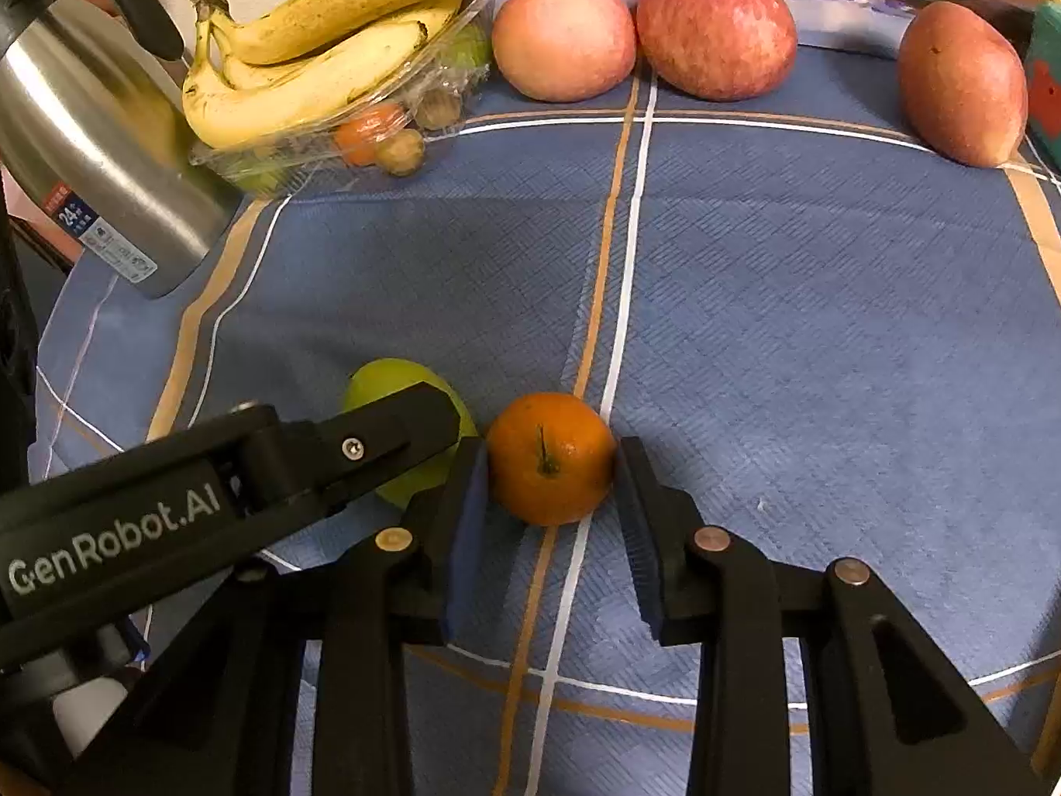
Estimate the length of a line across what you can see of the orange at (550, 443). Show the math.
True size ≈ 3.6 cm
Edges: (547, 393), (557, 524)
Size in the image = √((557 - 547)² + (524 - 393)²) = 131 px
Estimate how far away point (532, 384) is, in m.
0.157
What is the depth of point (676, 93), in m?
0.212
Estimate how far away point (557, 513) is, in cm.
12.1
